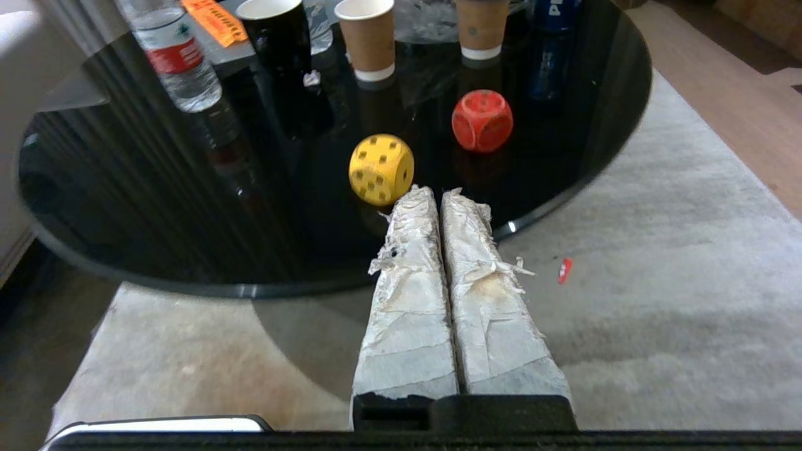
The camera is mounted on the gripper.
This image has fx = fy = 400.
Prompt: Is it the small red scrap or the red die near (x=482, y=121) that's farther from the camera?
Response: The small red scrap.

Prompt: width of the red die near (x=482, y=121)?
Response: 66 millimetres.

Prompt: In this picture, how far from the camera is the yellow die near (x=381, y=169)?
Response: 378 millimetres.

